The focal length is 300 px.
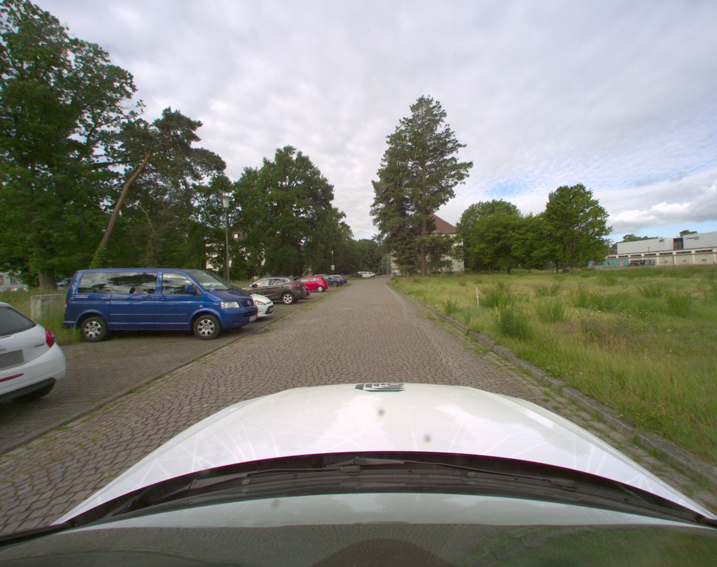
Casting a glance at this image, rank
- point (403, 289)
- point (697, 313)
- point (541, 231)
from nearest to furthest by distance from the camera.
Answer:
point (697, 313), point (403, 289), point (541, 231)

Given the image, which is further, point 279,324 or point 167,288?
point 279,324

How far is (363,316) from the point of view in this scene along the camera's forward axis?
420 inches

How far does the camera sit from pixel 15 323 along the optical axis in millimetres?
4008

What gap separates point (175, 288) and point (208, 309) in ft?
5.94

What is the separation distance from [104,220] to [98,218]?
2.21ft

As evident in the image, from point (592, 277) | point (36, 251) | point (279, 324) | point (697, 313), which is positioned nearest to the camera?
point (697, 313)

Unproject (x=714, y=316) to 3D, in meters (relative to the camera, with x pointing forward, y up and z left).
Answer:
(6.59, -0.77, -8.45)

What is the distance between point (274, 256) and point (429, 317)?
4244 cm

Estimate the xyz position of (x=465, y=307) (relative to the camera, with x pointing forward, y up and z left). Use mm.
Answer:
(10147, -804, -3728)

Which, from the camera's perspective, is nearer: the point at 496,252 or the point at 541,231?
the point at 541,231

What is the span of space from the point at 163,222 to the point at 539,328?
129 feet

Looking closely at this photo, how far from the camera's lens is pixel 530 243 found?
44.1 meters

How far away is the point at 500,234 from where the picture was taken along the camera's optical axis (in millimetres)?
49857

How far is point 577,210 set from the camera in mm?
33323

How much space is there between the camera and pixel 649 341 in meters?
4.58

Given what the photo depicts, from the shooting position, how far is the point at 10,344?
12.7ft

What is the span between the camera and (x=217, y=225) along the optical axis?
4757 cm

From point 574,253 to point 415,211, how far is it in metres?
26.4

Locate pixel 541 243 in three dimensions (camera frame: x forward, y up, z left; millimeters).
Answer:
(39714, 5485, -25512)

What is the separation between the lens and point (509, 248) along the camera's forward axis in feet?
172

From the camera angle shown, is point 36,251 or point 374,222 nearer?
point 36,251

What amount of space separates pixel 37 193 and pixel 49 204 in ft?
4.32
